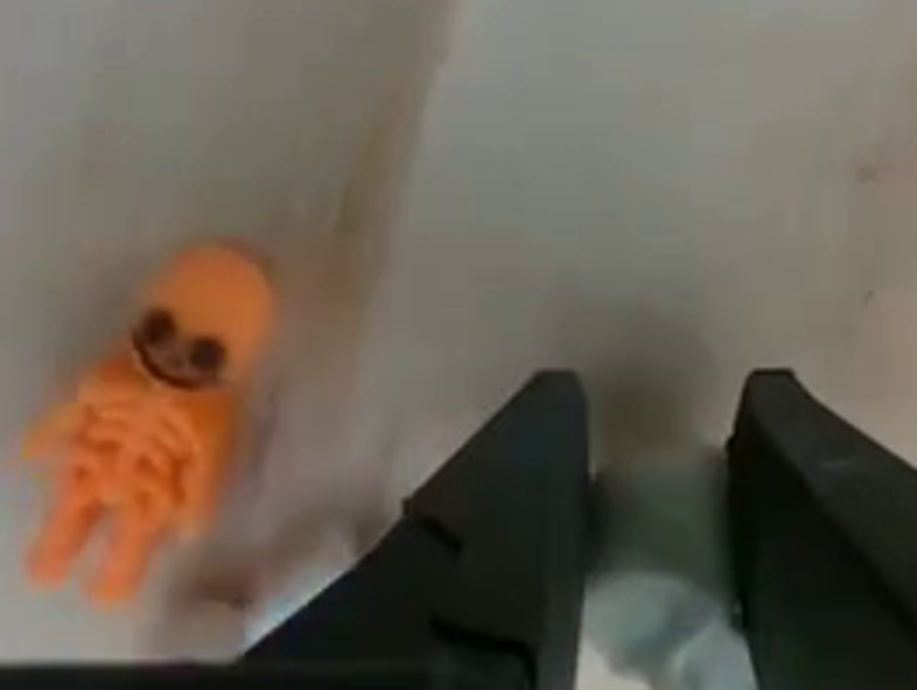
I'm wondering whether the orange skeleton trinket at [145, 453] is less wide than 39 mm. Yep
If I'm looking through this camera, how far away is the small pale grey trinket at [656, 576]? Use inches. 4.1 in
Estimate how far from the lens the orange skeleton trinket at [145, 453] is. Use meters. 0.103 m
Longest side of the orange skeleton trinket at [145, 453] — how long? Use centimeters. 3.7 cm
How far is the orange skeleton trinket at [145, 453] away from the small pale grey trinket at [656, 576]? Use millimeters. 48 mm
